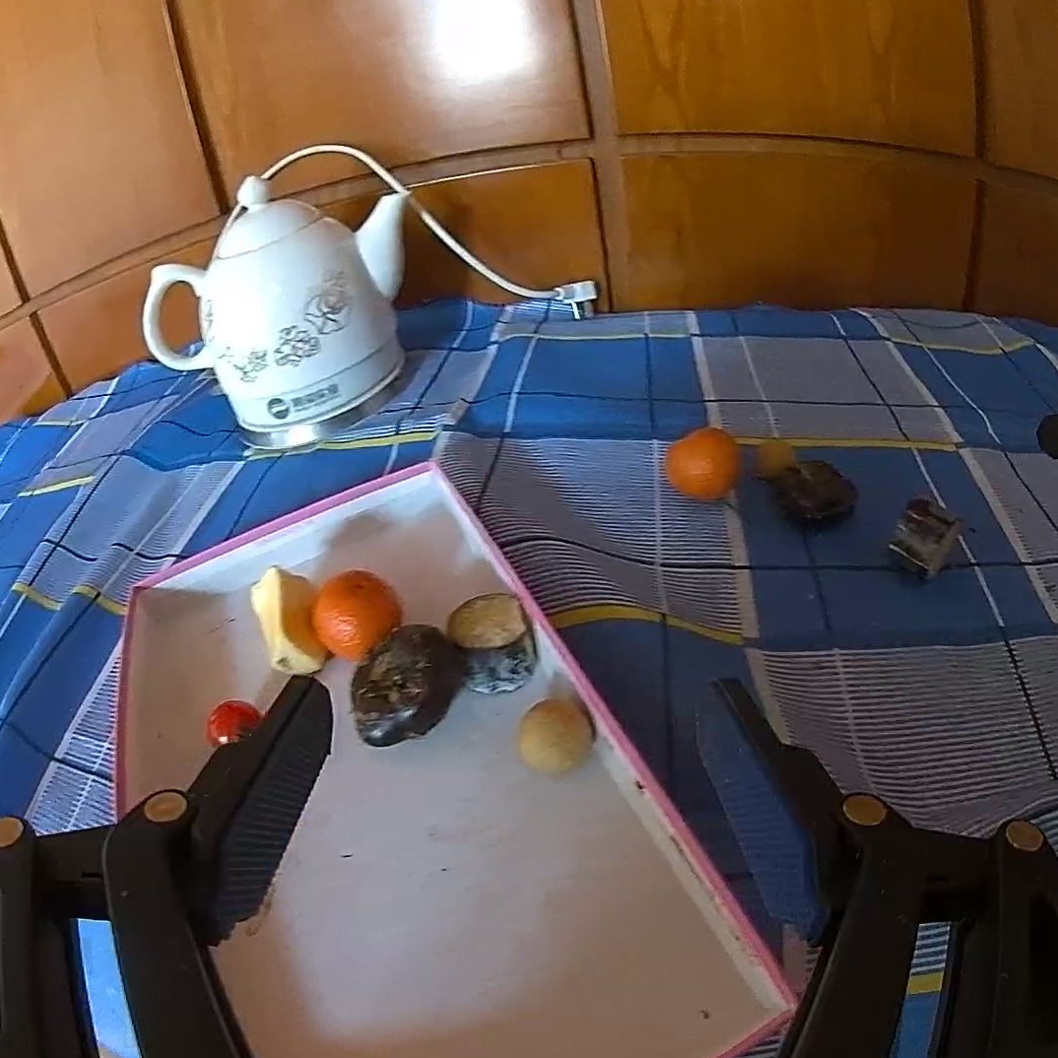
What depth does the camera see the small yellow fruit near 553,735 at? about 19.7 cm
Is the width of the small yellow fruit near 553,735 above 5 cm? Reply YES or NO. NO
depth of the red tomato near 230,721 about 21.8 cm
